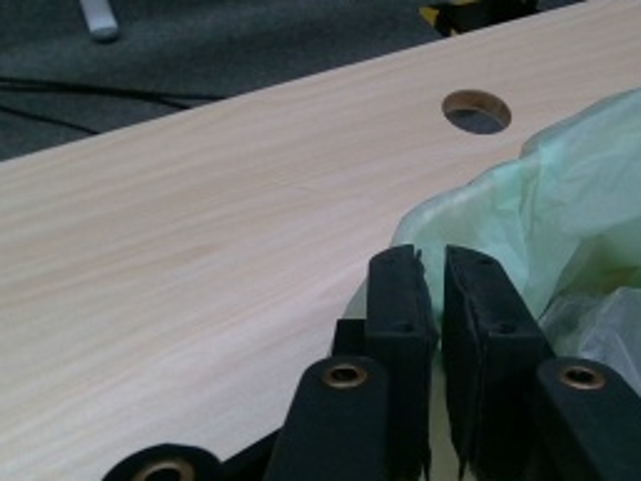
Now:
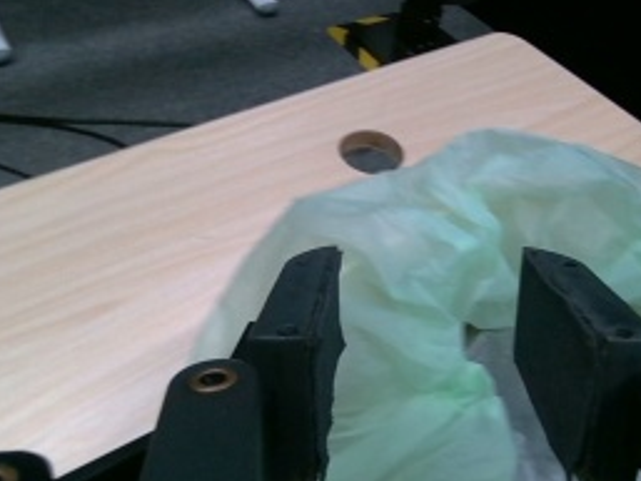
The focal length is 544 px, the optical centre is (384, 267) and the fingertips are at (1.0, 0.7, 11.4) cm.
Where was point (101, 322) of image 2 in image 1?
[197, 265]
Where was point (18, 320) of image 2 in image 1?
[119, 257]
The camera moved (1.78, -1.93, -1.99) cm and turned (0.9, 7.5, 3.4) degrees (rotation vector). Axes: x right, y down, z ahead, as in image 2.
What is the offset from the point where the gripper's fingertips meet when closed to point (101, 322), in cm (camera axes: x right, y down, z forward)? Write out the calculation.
Same point in image 1: (197, 265)
Lens distortion: small
With the camera's turn undone = (197, 265) rotated by (-0.9, -7.5, -3.4) degrees = (114, 288)
Shift in y = 288 - 322 = -34 px
Pixels from centre = 288 - 267 = 21 px
Depth = (focal length * move down - pixels from centre * move ahead) / shift = (544 * (-1.93) - 21 * (-1.99)) / (-34) = (-1049.92 - (-41.79)) / (-34) = -1008.13 / (-34) = 29.7 cm
Right of the camera ≈ -15.6 cm
Down from the camera ≈ 3.1 cm
From the fingertips = (right, down, depth) - fingertips = (-15.6, 3.1, 29.7) - (1.0, 0.7, 11.4) = (-16.6, 2.4, 18.3) cm
Is that point where the fingertips would close? no
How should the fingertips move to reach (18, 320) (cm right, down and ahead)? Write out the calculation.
Same point in image 1: (119, 257)
Lens distortion: small
With the camera's turn undone = (119, 257) rotated by (-0.9, -7.5, -3.4) degrees = (24, 284)
Shift in y = 284 - 320 = -36 px
Pixels from centre = 284 - 267 = 17 px
Depth = (focal length * move down - pixels from centre * move ahead) / shift = (544 * (-1.93) - 17 * (-1.99)) / (-36) = (-1049.92 - (-33.83)) / (-36) = -1016.09 / (-36) = 28.2 cm
Right of the camera ≈ -19.1 cm
Down from the camera ≈ 2.8 cm
From the fingertips = (right, down, depth) - fingertips = (-19.1, 2.8, 28.2) - (1.0, 0.7, 11.4) = (-20.1, 2.1, 16.8) cm
Is that point where the fingertips would close? no
